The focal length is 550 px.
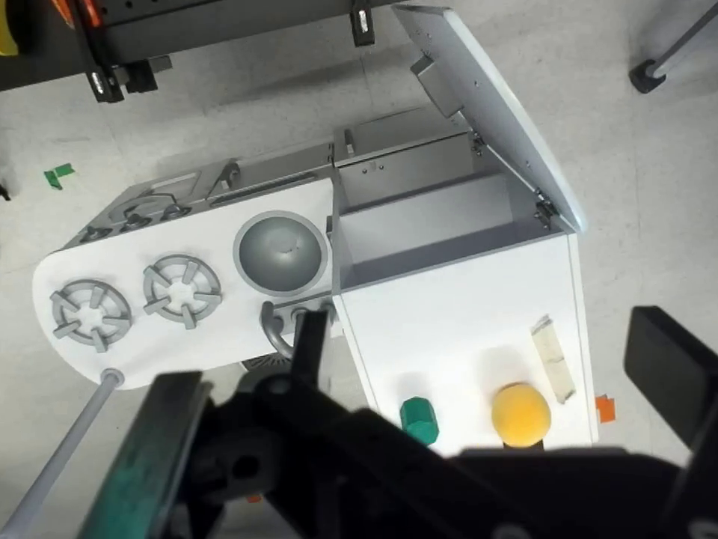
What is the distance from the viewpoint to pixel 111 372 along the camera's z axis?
1.04 metres

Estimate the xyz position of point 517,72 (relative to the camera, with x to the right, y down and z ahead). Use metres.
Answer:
(0.372, -0.460, 1.269)

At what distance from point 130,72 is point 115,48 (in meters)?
0.05

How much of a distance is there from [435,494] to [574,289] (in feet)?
1.78

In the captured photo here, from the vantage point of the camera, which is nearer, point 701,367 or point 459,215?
point 701,367

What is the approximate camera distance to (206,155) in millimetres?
1317

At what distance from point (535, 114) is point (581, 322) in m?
0.86

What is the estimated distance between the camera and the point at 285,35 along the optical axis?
47.56 inches

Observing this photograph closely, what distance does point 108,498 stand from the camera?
85 millimetres

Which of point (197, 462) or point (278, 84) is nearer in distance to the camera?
point (197, 462)

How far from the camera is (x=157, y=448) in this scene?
0.10 metres

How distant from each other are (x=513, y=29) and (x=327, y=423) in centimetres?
132.1

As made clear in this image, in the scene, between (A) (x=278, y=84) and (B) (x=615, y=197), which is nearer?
(A) (x=278, y=84)

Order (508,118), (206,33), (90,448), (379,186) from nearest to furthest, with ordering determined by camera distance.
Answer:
1. (508,118)
2. (206,33)
3. (379,186)
4. (90,448)

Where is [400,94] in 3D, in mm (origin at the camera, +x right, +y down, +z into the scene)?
(97, -405, 1269)

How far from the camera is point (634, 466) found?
91 millimetres

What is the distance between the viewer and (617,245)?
147.0 centimetres

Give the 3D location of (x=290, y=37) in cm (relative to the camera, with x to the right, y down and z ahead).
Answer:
(-14.9, -50.9, 121.0)

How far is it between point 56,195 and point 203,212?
2.093 feet

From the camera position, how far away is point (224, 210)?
3.019ft

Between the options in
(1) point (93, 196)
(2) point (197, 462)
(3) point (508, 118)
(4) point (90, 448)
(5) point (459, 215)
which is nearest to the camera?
(2) point (197, 462)

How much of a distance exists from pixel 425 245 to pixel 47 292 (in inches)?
26.31

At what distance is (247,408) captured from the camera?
0.368ft
